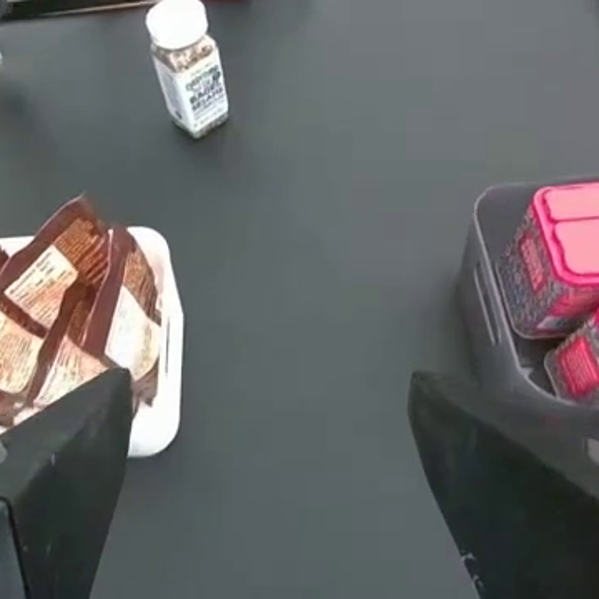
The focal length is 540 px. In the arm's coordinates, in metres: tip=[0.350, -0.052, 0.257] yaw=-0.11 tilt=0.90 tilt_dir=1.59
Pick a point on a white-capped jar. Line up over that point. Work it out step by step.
White-capped jar: pixel (188, 30)
Where the gripper would land: (303, 542)
Gap right in the image ≈ -0.059 m
Gap up in the image ≈ 0.342 m
Image right, in the arm's axes = (cos(yaw), sin(yaw)) = (cos(-0.11), sin(-0.11)) = (0.994, -0.110)
Image up, in the arm's axes = (-sin(yaw), cos(yaw)) = (0.110, 0.994)
Move = gap right × image right + gap up × image up = -0.059 × (0.994, -0.110) + 0.342 × (0.110, 0.994) = (-0.021, 0.346) m
Target = tip + move = (0.350, -0.052) + (-0.021, 0.346) = (0.329, 0.294) m
Length of the move = √((-0.021)² + 0.346²) = 0.347 m
Lined up before the move (within 0.02 m)? 0.347 ≥ 0.02, so no
